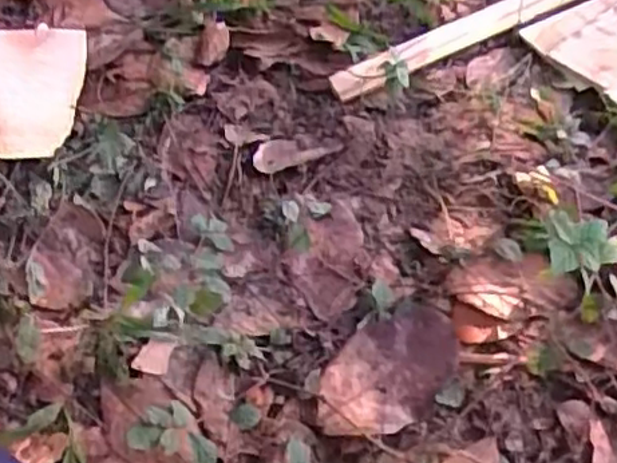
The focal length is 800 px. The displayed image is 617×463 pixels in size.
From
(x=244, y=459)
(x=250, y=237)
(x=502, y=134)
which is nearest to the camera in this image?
(x=244, y=459)

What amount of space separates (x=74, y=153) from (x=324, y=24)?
345mm

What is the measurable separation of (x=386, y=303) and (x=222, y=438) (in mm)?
200

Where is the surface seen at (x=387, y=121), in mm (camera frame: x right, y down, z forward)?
(92, -129, 930)

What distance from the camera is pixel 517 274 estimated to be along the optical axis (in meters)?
0.772

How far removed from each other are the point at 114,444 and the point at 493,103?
574mm

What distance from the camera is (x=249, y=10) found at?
99.4cm

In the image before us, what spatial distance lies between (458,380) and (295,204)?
0.233 m

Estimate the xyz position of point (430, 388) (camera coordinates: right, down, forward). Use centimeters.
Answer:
(10.9, 14.1, 72.2)

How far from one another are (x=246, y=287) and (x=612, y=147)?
439mm

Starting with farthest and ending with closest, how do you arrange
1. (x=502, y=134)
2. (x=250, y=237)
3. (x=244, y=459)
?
(x=502, y=134) > (x=250, y=237) > (x=244, y=459)

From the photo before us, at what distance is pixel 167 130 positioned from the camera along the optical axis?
911 mm

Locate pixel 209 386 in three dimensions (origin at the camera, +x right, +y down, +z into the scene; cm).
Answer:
(-9.0, 14.1, 72.9)

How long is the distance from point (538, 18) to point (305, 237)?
18.29 inches

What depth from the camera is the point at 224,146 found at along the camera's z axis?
903 millimetres

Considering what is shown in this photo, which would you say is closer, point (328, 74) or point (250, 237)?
point (250, 237)

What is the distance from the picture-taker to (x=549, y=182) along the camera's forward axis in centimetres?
77.2

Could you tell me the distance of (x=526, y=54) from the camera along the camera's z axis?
99.8 centimetres

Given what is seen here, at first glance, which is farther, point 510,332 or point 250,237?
point 250,237

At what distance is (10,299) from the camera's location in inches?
30.68

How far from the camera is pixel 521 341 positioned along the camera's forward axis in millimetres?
745

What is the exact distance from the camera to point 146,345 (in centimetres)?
75.2

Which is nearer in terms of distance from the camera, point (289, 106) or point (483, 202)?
point (483, 202)
